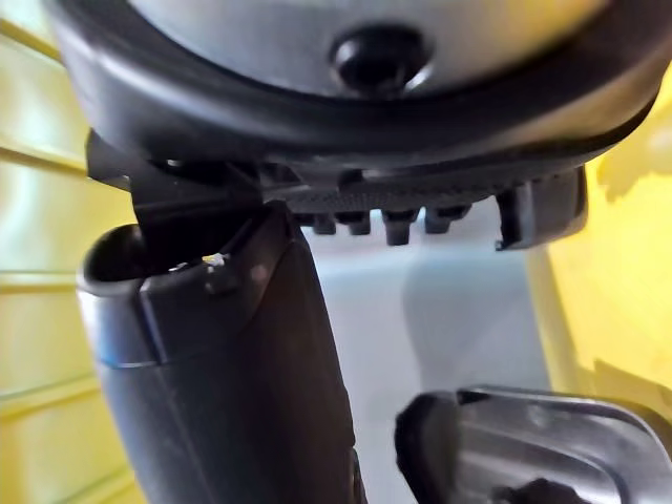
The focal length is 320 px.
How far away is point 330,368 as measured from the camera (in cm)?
8.0

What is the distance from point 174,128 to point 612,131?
0.083 metres

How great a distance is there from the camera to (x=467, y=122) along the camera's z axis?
0.055 m

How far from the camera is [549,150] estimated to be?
6.0 centimetres

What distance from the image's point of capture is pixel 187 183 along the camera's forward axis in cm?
6.7

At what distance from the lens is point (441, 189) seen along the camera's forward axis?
7.3 cm

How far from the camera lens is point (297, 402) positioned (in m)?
0.068

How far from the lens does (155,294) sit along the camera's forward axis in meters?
0.054

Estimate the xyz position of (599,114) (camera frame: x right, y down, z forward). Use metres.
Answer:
(0.046, -0.025, 0.056)

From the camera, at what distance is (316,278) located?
83mm

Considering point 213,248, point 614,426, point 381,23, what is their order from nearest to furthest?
1. point 381,23
2. point 213,248
3. point 614,426

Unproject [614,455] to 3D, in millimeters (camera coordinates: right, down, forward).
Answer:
(149, 109, 170)

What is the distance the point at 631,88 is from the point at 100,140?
102mm

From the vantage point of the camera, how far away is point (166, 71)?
0.052 m

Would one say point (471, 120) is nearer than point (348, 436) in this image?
Yes

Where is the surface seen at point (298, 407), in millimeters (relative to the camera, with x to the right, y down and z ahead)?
(-9, 33, 68)

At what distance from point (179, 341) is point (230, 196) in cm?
3.1

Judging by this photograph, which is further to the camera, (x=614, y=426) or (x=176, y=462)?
(x=614, y=426)

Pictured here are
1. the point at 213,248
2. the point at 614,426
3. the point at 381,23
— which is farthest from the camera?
the point at 614,426

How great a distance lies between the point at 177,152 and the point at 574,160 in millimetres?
79

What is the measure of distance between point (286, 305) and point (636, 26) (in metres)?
0.077
